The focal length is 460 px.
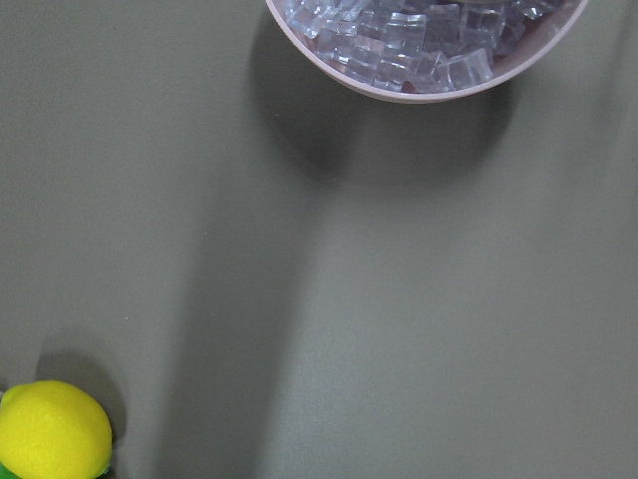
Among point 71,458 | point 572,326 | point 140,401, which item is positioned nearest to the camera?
point 71,458

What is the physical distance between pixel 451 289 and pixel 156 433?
0.27m

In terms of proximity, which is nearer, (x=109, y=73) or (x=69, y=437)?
(x=69, y=437)

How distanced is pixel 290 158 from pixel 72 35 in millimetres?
200

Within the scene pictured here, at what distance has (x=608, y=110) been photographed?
34.5cm

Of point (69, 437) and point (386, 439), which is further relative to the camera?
point (386, 439)

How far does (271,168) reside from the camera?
36.1 centimetres

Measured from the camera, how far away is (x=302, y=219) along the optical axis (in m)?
0.36

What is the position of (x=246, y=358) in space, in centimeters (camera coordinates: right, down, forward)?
(-5.9, 9.7, 37.0)

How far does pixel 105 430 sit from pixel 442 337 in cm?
27.0

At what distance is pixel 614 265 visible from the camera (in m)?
0.35

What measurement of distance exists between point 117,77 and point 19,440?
0.28 metres

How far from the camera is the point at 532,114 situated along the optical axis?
13.70 inches

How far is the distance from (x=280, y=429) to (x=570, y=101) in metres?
0.34

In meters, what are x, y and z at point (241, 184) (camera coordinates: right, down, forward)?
(-0.062, -0.042, 0.363)

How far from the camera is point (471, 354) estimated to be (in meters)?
0.36

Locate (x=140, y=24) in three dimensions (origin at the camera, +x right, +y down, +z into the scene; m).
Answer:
(-0.142, -0.168, 0.362)

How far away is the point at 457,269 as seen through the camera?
0.36 metres

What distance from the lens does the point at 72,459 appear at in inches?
12.83

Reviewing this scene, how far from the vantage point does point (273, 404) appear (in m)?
0.37

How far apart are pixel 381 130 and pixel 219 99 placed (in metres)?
0.13

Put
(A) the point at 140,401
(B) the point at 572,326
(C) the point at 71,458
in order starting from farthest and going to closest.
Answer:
(A) the point at 140,401 → (B) the point at 572,326 → (C) the point at 71,458

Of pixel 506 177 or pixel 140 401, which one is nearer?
pixel 506 177
